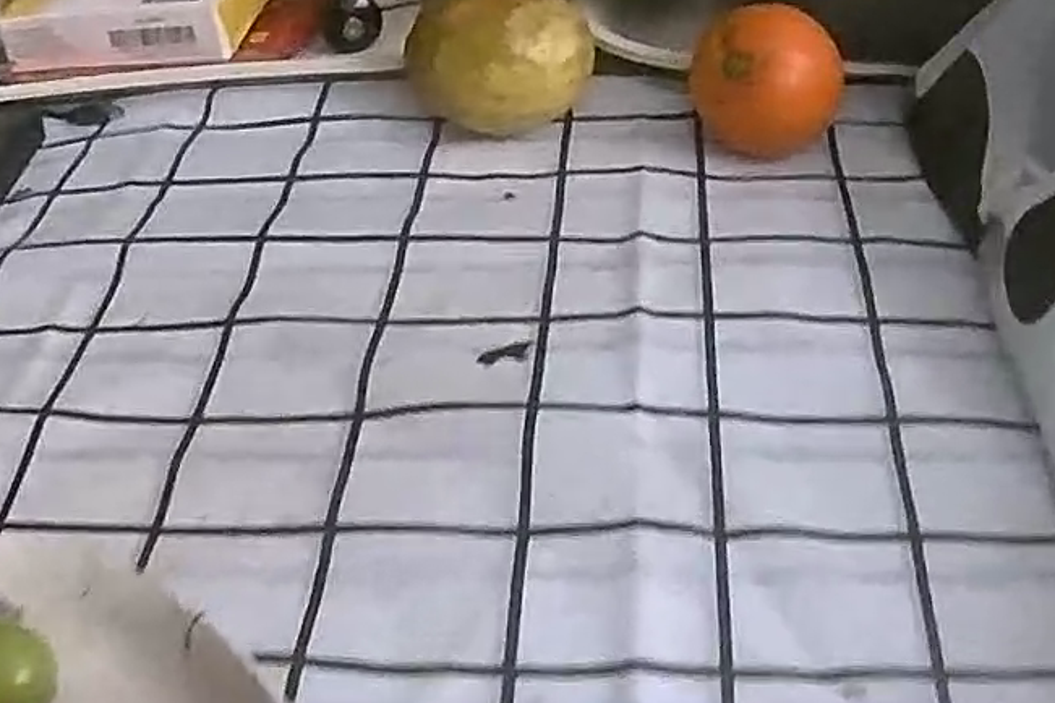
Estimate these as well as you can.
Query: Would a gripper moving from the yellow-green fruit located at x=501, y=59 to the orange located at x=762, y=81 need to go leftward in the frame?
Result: No.
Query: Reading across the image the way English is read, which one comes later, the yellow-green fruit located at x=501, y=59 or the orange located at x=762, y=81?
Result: The orange.
